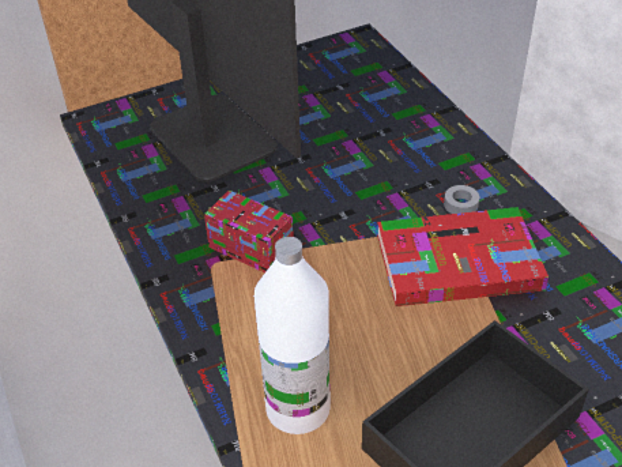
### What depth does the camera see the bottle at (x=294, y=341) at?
1.01 meters

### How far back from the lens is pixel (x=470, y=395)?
1.18 meters

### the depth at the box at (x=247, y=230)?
1.32 meters

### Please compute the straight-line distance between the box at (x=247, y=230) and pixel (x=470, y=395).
0.41 meters

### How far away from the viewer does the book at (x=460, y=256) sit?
1.34 meters

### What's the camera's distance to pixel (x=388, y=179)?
1.52 meters

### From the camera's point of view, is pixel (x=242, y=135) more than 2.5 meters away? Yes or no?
no

